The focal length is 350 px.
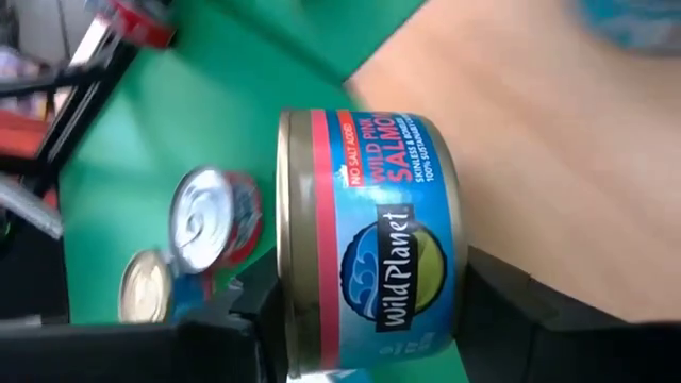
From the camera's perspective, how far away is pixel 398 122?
0.336 ft

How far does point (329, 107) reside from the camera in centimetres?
26.4

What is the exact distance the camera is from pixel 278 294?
2.76 inches

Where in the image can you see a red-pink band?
[326,239]

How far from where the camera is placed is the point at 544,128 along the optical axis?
140 millimetres

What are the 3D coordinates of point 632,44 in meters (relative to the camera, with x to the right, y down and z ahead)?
(0.103, -0.051, 0.120)

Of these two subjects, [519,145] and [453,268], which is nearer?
[453,268]

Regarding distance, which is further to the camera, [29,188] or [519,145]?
[29,188]

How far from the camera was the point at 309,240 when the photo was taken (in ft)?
0.264

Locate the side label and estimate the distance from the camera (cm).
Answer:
(388, 182), 8.6 cm

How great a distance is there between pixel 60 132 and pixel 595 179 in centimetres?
66.6

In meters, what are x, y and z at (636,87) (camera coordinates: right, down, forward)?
(0.108, -0.037, 0.124)

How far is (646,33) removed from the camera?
4.44 inches

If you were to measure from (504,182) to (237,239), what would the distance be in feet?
0.643

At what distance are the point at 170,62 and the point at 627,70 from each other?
16.60 inches

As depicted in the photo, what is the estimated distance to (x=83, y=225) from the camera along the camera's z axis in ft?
1.578

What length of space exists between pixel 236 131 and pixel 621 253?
289 millimetres

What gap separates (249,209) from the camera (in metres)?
0.271
